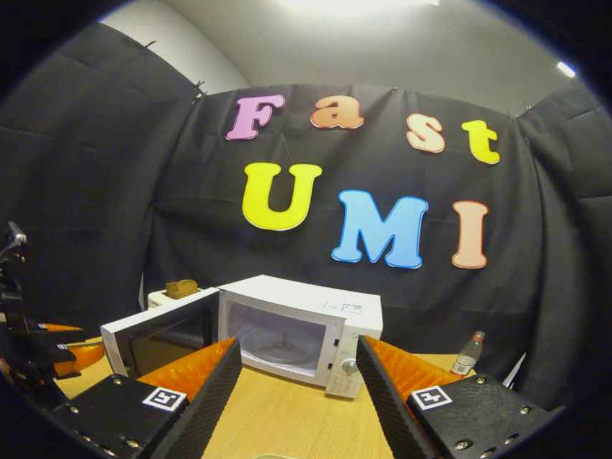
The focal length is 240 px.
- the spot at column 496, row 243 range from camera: 69.5 centimeters
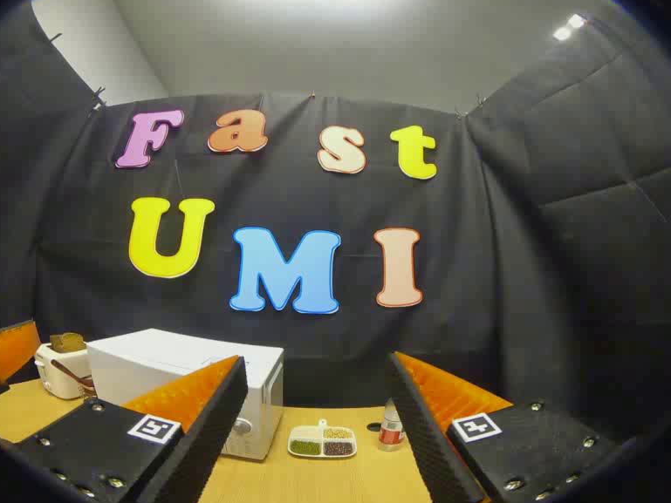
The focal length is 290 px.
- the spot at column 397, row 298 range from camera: 88.8 centimeters
